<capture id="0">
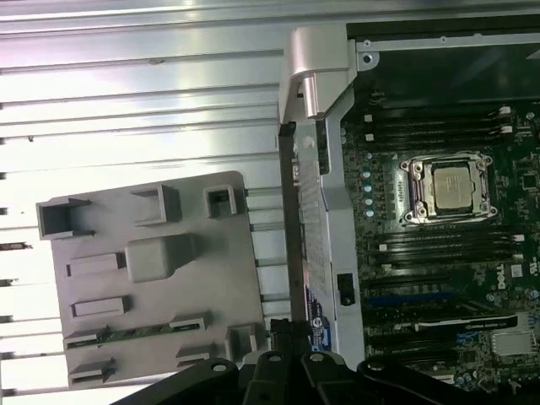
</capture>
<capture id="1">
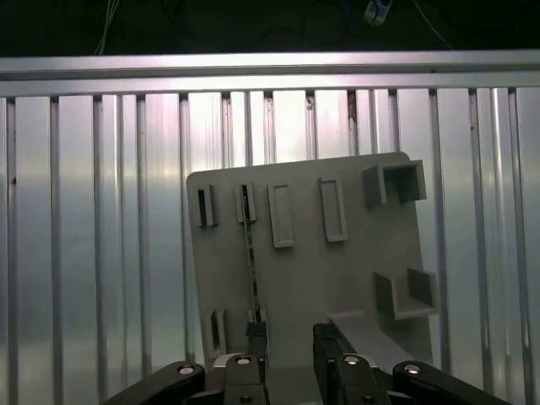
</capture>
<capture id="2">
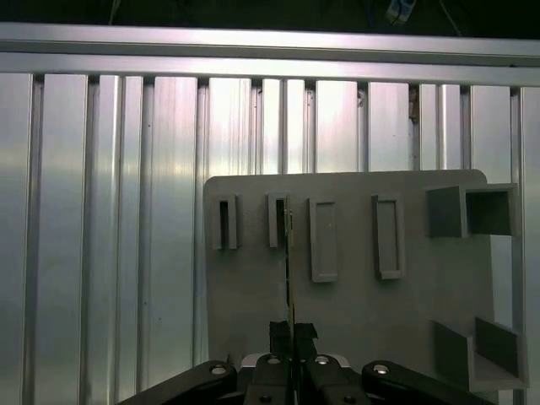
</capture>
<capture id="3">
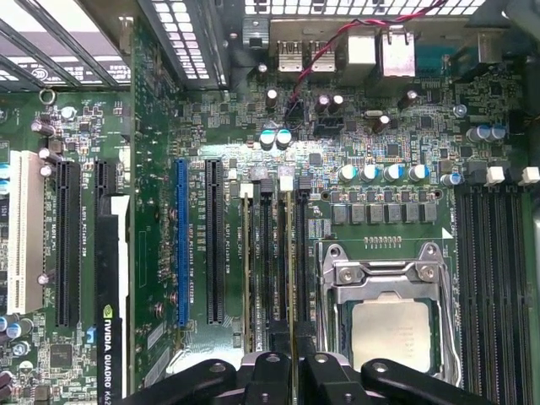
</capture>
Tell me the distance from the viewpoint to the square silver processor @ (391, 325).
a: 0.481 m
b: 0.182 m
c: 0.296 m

b

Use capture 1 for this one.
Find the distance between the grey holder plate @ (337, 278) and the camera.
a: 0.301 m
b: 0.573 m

a

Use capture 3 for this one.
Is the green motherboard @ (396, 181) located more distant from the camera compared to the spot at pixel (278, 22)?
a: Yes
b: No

a

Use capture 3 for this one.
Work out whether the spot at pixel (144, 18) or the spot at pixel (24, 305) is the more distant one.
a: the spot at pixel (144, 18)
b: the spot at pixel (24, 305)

b

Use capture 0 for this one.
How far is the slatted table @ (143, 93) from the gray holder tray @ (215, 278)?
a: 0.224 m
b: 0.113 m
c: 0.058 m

a

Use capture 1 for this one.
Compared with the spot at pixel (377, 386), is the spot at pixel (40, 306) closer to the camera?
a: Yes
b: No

b

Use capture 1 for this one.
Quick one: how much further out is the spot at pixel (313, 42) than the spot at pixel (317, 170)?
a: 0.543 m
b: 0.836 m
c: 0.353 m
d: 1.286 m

b

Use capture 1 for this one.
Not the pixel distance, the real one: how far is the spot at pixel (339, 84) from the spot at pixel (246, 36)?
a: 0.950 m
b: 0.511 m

a

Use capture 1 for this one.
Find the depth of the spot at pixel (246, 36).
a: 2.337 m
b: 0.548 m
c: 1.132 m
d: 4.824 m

c

